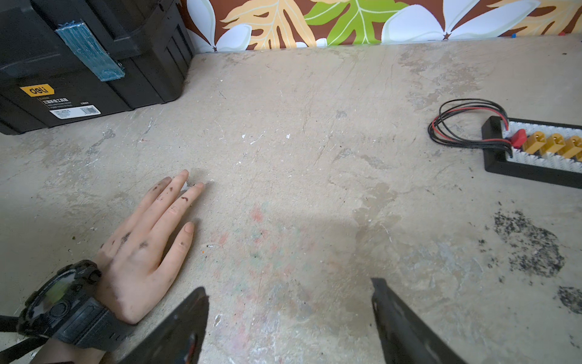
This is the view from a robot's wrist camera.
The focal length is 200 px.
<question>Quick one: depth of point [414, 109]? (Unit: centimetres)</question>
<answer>29.3 centimetres</answer>
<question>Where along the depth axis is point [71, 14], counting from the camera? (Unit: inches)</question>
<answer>10.9 inches</answer>
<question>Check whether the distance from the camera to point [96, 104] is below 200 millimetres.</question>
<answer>no</answer>
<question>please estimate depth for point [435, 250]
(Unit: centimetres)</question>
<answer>19.9 centimetres</answer>
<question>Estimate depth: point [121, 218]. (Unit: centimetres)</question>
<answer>27.8 centimetres</answer>
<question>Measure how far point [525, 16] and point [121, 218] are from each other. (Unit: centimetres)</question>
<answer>70.6 centimetres</answer>
